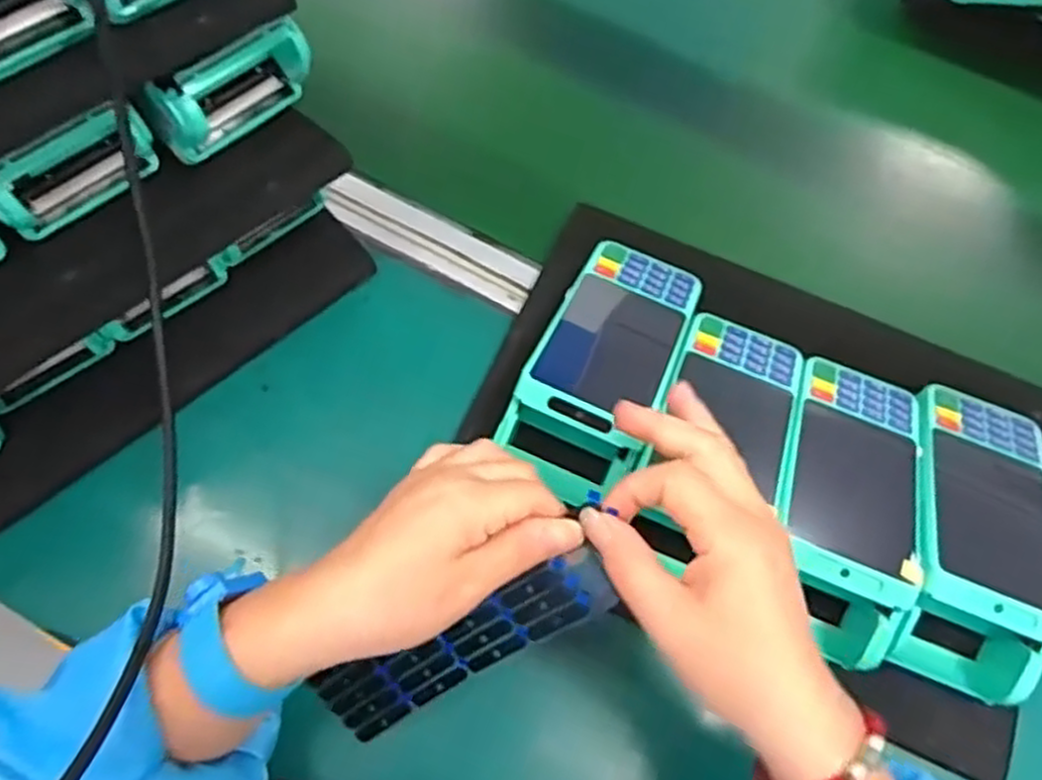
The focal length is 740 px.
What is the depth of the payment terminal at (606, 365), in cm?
44.4
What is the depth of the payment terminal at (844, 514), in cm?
41.9
